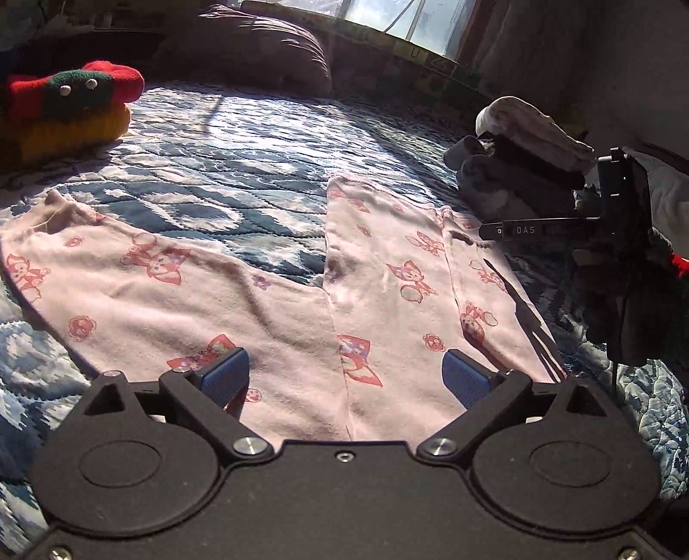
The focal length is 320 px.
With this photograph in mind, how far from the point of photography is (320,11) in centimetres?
124.3

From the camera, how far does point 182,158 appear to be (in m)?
0.312

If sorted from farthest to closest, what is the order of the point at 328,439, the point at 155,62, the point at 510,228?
1. the point at 155,62
2. the point at 510,228
3. the point at 328,439

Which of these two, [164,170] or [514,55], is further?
[514,55]

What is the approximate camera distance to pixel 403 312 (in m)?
0.219

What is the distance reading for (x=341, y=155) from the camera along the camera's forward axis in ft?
1.560

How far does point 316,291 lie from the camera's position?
0.203 metres

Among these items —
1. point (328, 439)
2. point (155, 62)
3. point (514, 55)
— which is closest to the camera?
point (328, 439)

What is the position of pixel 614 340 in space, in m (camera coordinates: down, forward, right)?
(0.056, 0.210, 0.242)

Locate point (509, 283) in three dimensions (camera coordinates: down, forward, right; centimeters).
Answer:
(0.6, 31.4, 17.6)

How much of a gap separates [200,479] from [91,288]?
155 mm

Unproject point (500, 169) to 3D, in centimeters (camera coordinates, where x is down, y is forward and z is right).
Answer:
(-17.6, 45.5, 24.9)

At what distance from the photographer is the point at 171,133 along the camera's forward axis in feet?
1.240

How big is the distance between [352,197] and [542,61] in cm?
189.4

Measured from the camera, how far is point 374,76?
4.830 ft

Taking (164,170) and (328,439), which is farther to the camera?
(164,170)

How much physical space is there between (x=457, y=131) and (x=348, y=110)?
818mm

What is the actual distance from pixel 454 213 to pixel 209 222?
319mm

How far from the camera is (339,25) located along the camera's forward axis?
1264mm

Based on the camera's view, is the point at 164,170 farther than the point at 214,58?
No

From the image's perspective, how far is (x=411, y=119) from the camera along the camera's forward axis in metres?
1.382

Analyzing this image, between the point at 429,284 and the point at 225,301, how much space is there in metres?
0.164

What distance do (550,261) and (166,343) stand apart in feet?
1.706
